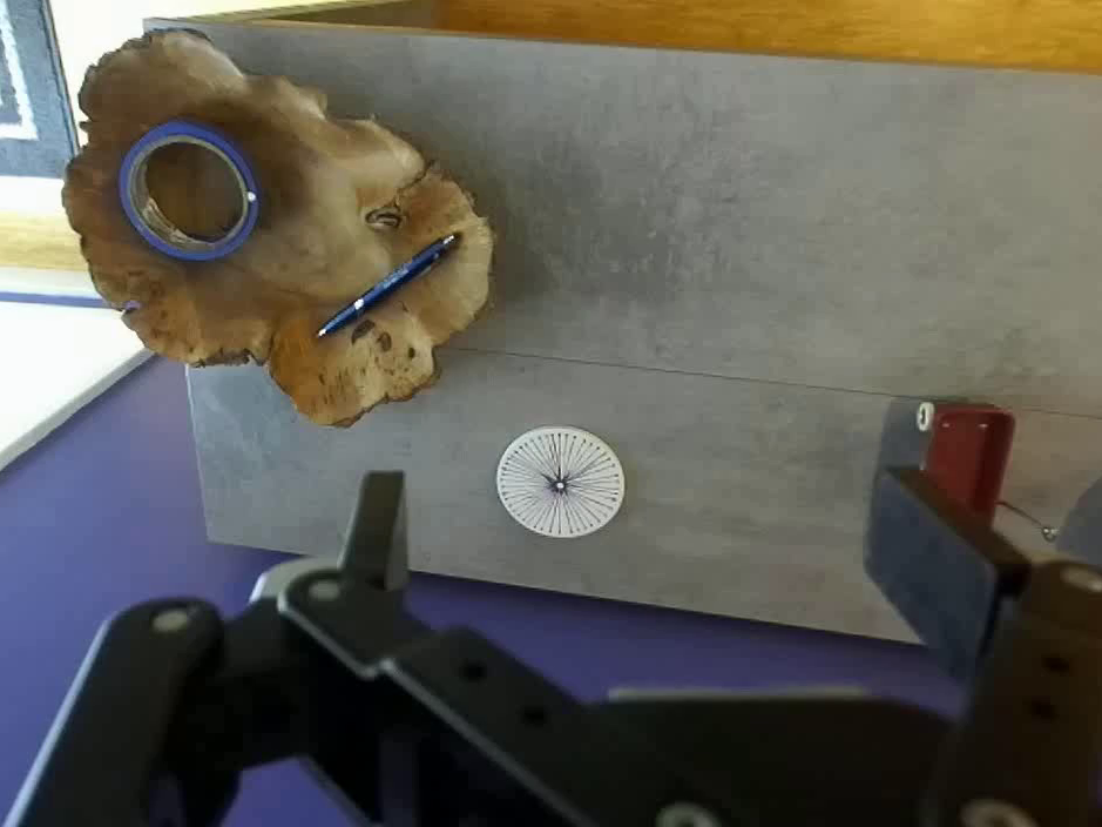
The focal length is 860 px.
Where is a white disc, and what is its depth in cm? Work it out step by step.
Position in the image: (559, 476)
Edge pixels: (497, 482), (624, 482)
Span in the image = 624 - 497 = 127 px
Actual span ≈ 10.5 cm
Depth = focal length · actual span / span in the image = 860 · 10.5 / 127 = 71.1 cm
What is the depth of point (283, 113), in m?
0.589
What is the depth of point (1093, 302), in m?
0.569
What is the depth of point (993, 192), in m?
0.551
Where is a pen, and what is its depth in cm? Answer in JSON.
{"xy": [428, 255], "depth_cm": 60.4}
